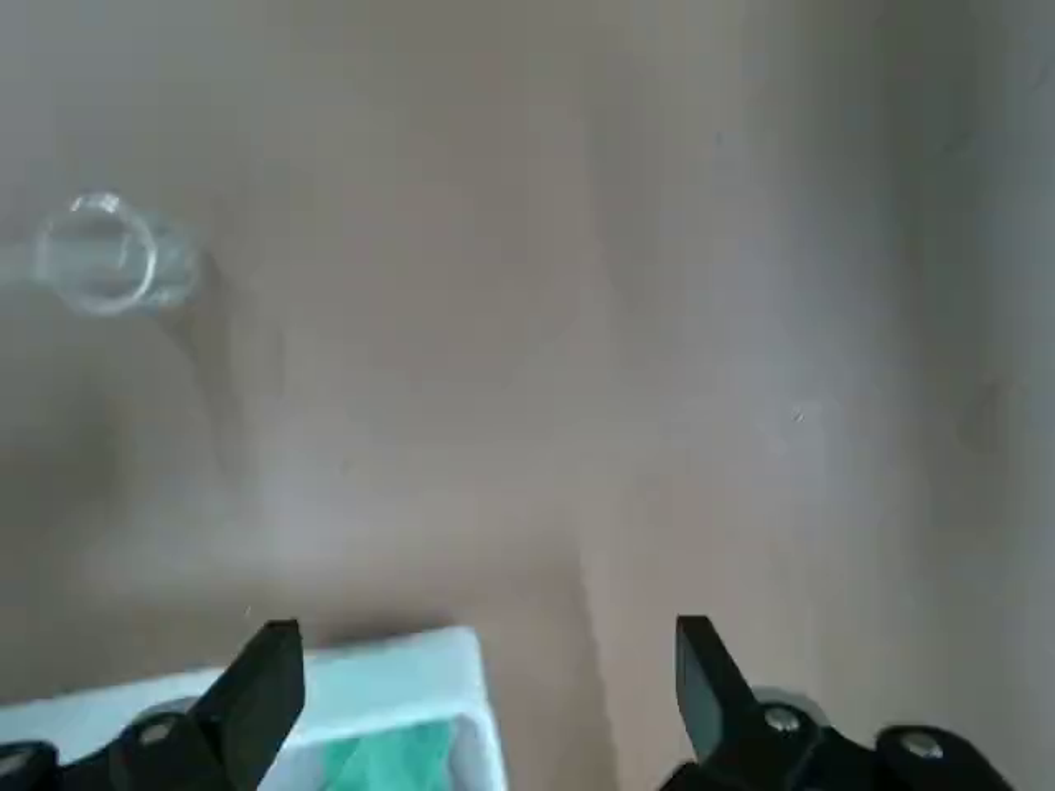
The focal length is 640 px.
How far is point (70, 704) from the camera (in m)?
0.344
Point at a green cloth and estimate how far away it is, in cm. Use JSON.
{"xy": [404, 758], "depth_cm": 35.6}
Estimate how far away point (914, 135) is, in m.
0.362
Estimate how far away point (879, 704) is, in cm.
41.5
